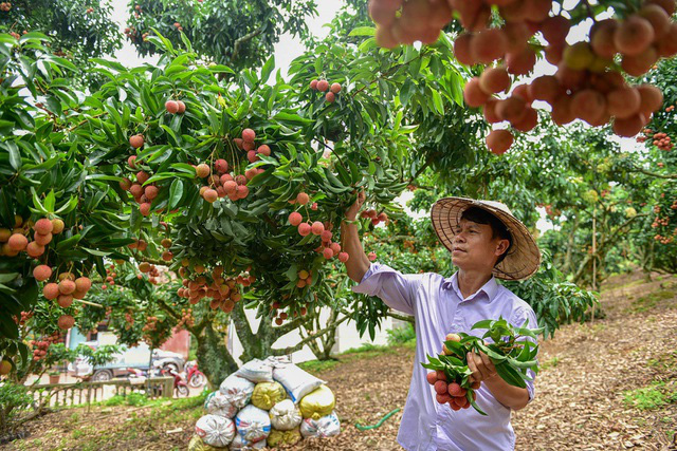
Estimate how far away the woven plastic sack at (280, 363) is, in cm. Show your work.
Edge pixels: (265, 362), (289, 357)
Real size ≈ 27.9 cm
Size in pixels = sqrt((289 - 265)^2 + (362 - 357)^2) = 25 px
Focal length ≈ 450 px
Distance from the camera = focal length * real size / size in pixels = 450 * 27.9 / 25 = 502.2 cm
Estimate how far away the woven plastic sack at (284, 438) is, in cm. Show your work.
Edge pixels: (266, 441), (302, 437)
Real size ≈ 34.8 cm
Size in pixels = sqrt((302 - 266)^2 + (441 - 437)^2) = 36 px
Distance from the camera = focal length * real size / size in pixels = 450 * 34.8 / 36 = 435.0 cm
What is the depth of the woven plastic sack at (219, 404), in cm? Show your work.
Edge pixels: (206, 398), (234, 416)
Real size ≈ 32.3 cm
Size in pixels = sqrt((234 - 206)^2 + (416 - 398)^2) = 33 px
Distance from the camera = focal length * real size / size in pixels = 450 * 32.3 / 33 = 440.5 cm
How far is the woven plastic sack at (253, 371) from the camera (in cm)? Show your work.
Edge pixels: (240, 366), (273, 380)
Real size ≈ 35.8 cm
Size in pixels = sqrt((273 - 240)^2 + (380 - 366)^2) = 36 px
Distance from the camera = focal length * real size / size in pixels = 450 * 35.8 / 36 = 447.5 cm
